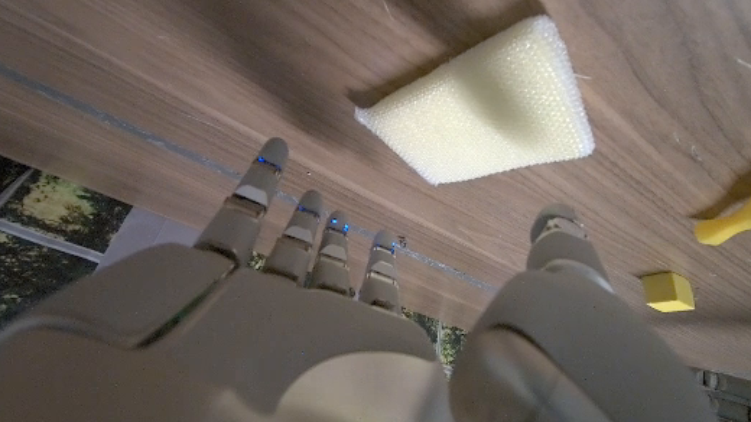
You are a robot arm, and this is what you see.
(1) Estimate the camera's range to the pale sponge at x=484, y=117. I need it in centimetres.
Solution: Approx. 15.8 centimetres.
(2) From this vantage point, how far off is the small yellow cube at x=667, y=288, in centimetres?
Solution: Approx. 28.5 centimetres.
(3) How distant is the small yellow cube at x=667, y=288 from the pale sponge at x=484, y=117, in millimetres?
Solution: Approx. 262 millimetres.
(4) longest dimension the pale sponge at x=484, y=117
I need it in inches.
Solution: Approx. 3.7 inches.
